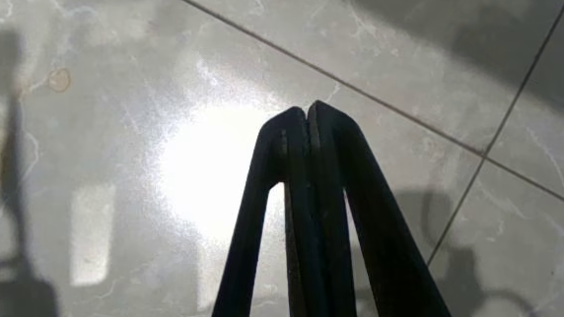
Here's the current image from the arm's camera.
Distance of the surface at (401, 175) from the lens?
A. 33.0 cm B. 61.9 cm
B. 61.9 cm
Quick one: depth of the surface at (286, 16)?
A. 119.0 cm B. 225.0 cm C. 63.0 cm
C. 63.0 cm
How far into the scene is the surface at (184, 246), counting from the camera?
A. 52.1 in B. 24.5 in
B. 24.5 in
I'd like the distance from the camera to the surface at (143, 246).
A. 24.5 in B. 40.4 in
A. 24.5 in
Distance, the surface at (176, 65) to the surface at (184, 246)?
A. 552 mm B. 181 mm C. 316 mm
B. 181 mm
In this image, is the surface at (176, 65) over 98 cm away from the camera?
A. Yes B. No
B. No
